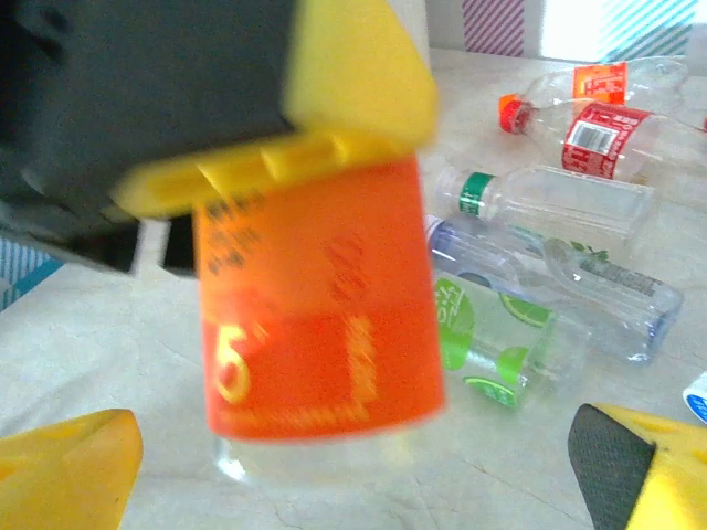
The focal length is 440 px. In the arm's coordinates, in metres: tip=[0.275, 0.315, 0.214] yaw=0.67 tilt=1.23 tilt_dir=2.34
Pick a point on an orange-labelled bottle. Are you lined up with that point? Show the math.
Orange-labelled bottle: at (320, 320)
Where the gripper would land, going straight down: (355, 430)
Gap right in the picture ~ 0.000 m
Gap up in the picture ~ 0.010 m
Picture right, in the arm's axes = (cos(yaw), sin(yaw)) = (cos(0.67), sin(0.67)) = (0.784, 0.621)
Picture up, in the arm's axes = (-sin(yaw), cos(yaw)) = (-0.621, 0.784)
Move = gap right * picture right + gap up * picture up = 0.000 * (0.784, 0.621) + 0.010 * (-0.621, 0.784) = (-0.006, 0.008) m
Target = tip + move = (0.275, 0.315) + (-0.006, 0.008) = (0.269, 0.323) m
Length of the move = sqrt((-0.006)**2 + 0.008**2) = 0.010 m
Lined up (within 0.02 m)? 0.010 < 0.02, so yes
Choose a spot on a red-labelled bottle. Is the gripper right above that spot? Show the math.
Red-labelled bottle: at (602, 138)
Where the gripper would land, going straight down: (355, 430)
Gap right in the picture ~ 0.167 m
Gap up in the picture ~ 0.268 m
Picture right, in the arm's axes = (cos(yaw), sin(yaw)) = (cos(0.67), sin(0.67)) = (0.784, 0.621)
Picture up, in the arm's axes = (-sin(yaw), cos(yaw)) = (-0.621, 0.784)
Move = gap right * picture right + gap up * picture up = 0.167 * (0.784, 0.621) + 0.268 * (-0.621, 0.784) = (-0.036, 0.314) m
Target = tip + move = (0.275, 0.315) + (-0.036, 0.314) = (0.239, 0.629) m
Length of the move = sqrt((-0.036)**2 + 0.314**2) = 0.316 m
Lined up (within 0.02 m)? 0.316 >= 0.02, so no
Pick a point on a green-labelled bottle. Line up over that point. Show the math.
Green-labelled bottle: at (486, 343)
Where the gripper would land, going straight down: (355, 430)
Gap right in the picture ~ 0.042 m
Gap up in the picture ~ 0.102 m
Picture right, in the arm's axes = (cos(yaw), sin(yaw)) = (cos(0.67), sin(0.67)) = (0.784, 0.621)
Picture up, in the arm's axes = (-sin(yaw), cos(yaw)) = (-0.621, 0.784)
Move = gap right * picture right + gap up * picture up = 0.042 * (0.784, 0.621) + 0.102 * (-0.621, 0.784) = (-0.030, 0.106) m
Target = tip + move = (0.275, 0.315) + (-0.030, 0.106) = (0.245, 0.421) m
Length of the move = sqrt((-0.030)**2 + 0.106**2) = 0.110 m
Lined up to begin with (within 0.02 m)? 0.110 >= 0.02, so no
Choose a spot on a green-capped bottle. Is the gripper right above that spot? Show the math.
Green-capped bottle: at (541, 199)
Where the gripper would land, going straight down: (355, 430)
Gap right in the picture ~ 0.106 m
Gap up in the picture ~ 0.218 m
Picture right, in the arm's axes = (cos(yaw), sin(yaw)) = (cos(0.67), sin(0.67)) = (0.784, 0.621)
Picture up, in the arm's axes = (-sin(yaw), cos(yaw)) = (-0.621, 0.784)
Move = gap right * picture right + gap up * picture up = 0.106 * (0.784, 0.621) + 0.218 * (-0.621, 0.784) = (-0.052, 0.237) m
Target = tip + move = (0.275, 0.315) + (-0.052, 0.237) = (0.223, 0.552) m
Length of the move = sqrt((-0.052)**2 + 0.237**2) = 0.243 m
Lined up (within 0.02 m)? 0.243 >= 0.02, so no
